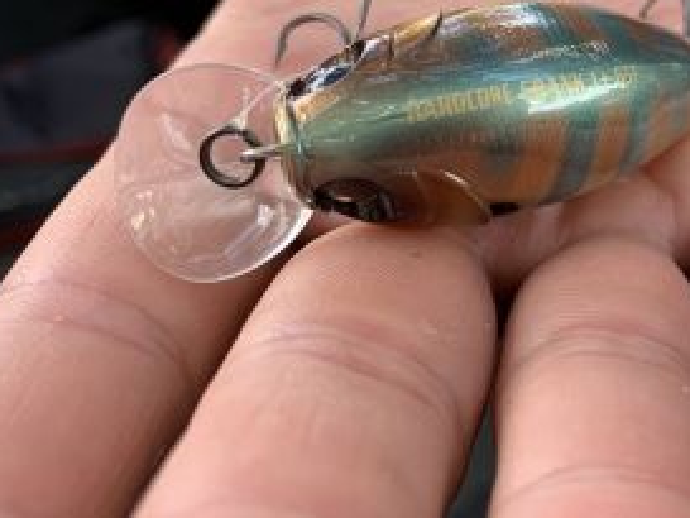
Question: For a two-finger grasp, how wide is the clear plastic lip?
a. 8.6cm
b. 2.1cm
c. 5.3cm
d. 3.3cm
Answer: b

Question: What distance is the clear plastic lip from the camera at?
a. 12.2cm
b. 19.7cm
c. 7.6cm
d. 4.7cm
Answer: b

